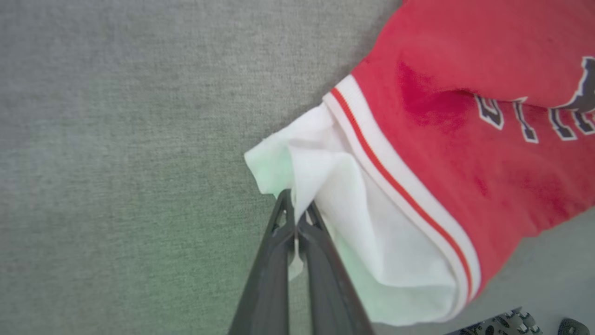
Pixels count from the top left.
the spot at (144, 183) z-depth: 4.2in
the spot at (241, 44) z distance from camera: 4.5in
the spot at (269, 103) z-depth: 4.7in
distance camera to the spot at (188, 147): 4.4in
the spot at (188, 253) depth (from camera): 4.5in
